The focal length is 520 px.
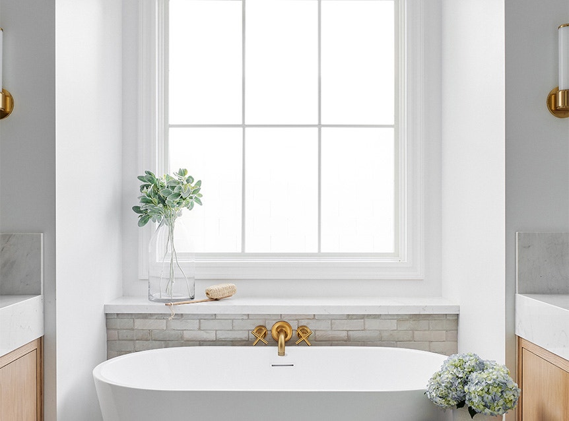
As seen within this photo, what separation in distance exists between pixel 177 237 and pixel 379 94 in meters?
1.27

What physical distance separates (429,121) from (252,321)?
1.31 metres

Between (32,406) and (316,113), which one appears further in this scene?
(316,113)

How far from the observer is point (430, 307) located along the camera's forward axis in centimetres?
236

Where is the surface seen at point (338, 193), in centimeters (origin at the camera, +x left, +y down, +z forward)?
(-28, -9, 271)

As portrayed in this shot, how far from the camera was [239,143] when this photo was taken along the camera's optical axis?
2.71 meters

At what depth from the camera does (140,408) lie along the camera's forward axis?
5.81ft

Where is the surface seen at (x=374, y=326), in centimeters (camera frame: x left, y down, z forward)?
(-41, 53, 238)

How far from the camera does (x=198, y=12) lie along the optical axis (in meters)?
2.72

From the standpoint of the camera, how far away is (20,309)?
1.68m

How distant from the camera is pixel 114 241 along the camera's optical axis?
2.50 metres

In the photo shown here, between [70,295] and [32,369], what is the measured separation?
11.9 inches

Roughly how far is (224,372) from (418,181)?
1312mm

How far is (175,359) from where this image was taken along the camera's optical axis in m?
2.29

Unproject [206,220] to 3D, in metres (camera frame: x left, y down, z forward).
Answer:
(0.40, 0.05, 2.71)

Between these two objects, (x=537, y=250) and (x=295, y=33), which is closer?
(x=537, y=250)

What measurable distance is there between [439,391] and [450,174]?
3.73 feet

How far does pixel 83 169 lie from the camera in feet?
6.92

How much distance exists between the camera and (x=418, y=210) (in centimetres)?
261

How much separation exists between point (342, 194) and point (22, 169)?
151cm

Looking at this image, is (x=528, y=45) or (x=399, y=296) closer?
(x=528, y=45)
